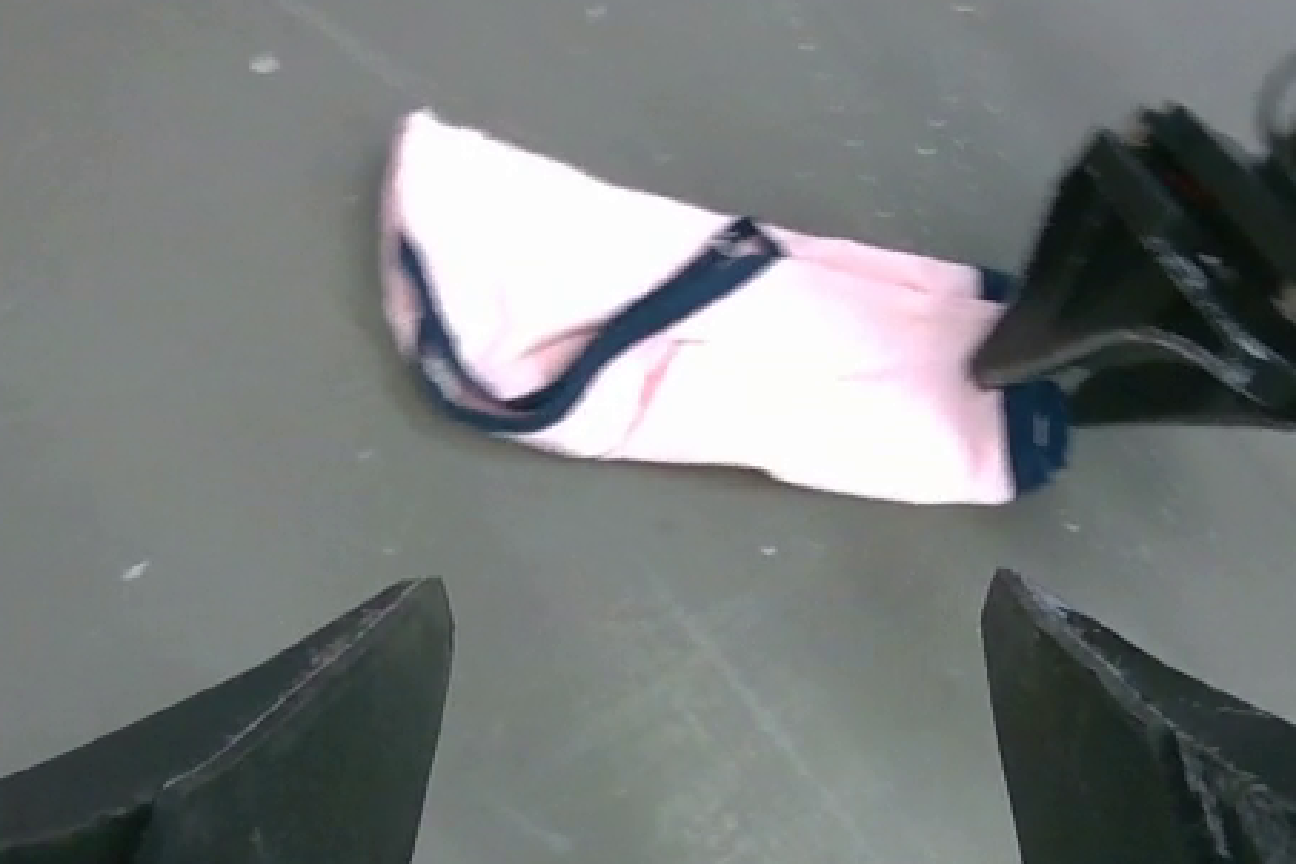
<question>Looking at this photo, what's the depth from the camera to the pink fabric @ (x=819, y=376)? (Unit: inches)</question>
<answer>13.7 in</answer>
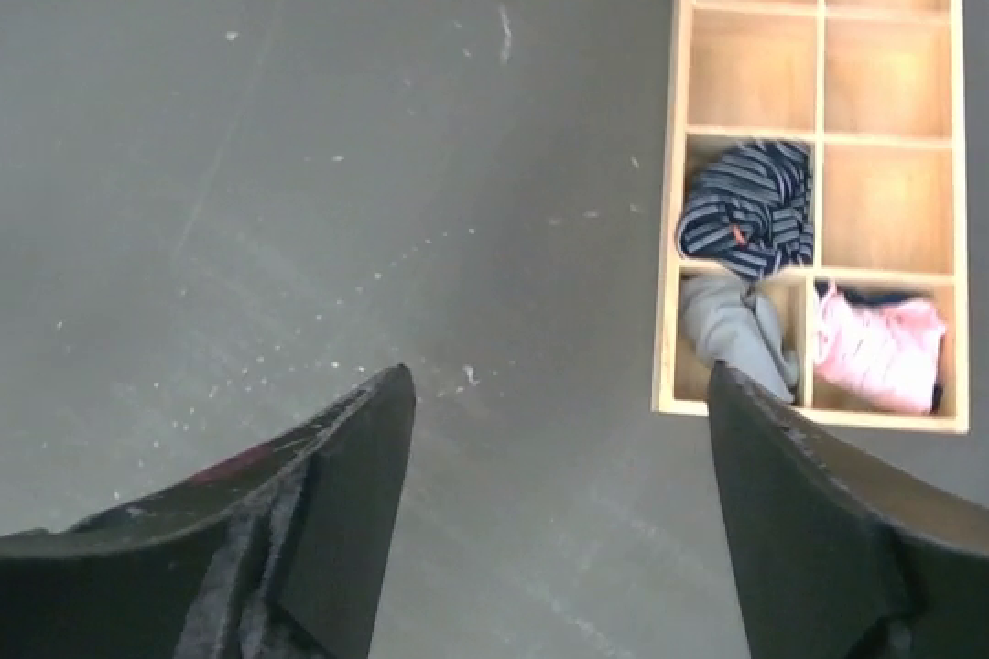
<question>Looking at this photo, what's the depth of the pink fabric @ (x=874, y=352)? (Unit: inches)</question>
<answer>15.2 in</answer>
